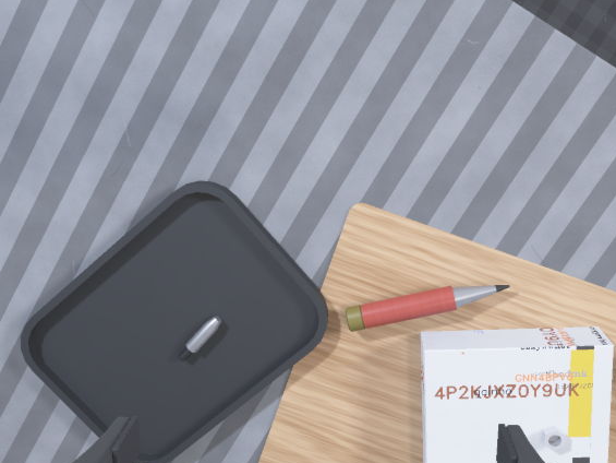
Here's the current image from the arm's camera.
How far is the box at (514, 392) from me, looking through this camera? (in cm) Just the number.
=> 45.7
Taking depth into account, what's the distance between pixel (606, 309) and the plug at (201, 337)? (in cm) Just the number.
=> 27.1
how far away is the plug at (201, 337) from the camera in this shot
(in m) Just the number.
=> 0.489
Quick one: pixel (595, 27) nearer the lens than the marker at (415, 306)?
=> no
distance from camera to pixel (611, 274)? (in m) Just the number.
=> 0.468
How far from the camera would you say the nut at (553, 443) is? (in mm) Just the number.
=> 459
